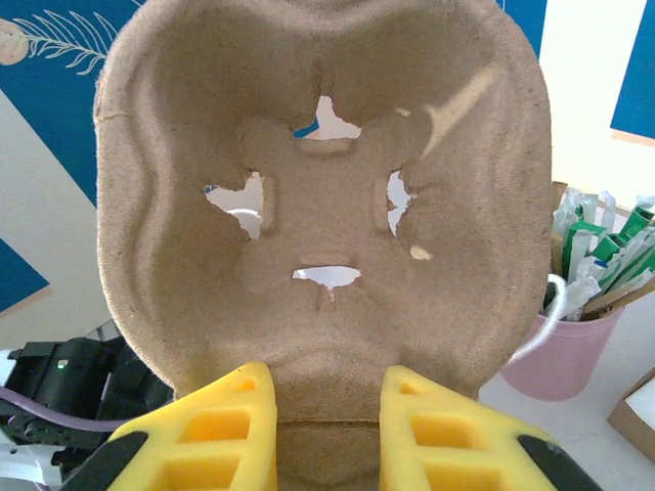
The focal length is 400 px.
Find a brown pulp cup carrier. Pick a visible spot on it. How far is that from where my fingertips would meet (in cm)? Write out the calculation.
Where the fingertips would meet: at (331, 389), depth: about 9.4 cm
Brown pulp cup carrier: at (317, 194), depth: about 13.1 cm
Ahead = object depth - fingertip depth = 13.1 - 9.4 = 3.7 cm
Right of the fingertips: about -0.4 cm
Down from the fingertips: about -5.0 cm
Distance = sqrt(ahead^2 + right^2 + down^2) = sqrt(3.7^2 + (-0.4)^2 + (-5.0)^2) = 6.2 cm
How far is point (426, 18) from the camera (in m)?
0.095
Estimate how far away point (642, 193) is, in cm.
60.1
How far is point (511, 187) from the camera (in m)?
0.093
